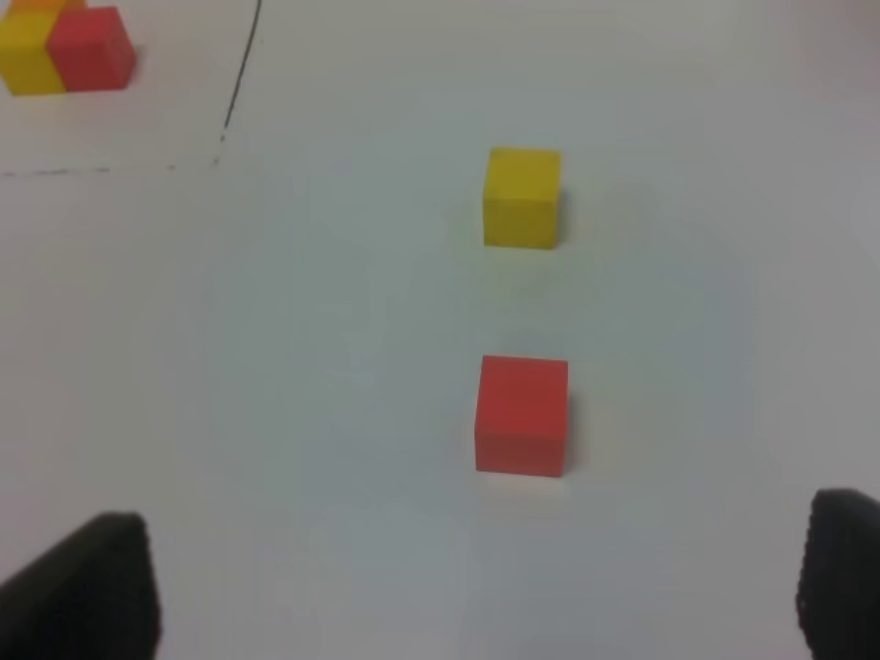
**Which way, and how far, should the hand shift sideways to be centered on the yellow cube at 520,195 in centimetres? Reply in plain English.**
5 cm right, more or less.

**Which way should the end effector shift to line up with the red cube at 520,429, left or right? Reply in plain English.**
That's right.

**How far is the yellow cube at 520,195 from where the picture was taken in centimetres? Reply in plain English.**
45 cm, roughly.

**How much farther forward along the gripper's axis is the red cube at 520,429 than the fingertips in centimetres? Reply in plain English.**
The red cube at 520,429 is 22 cm ahead.

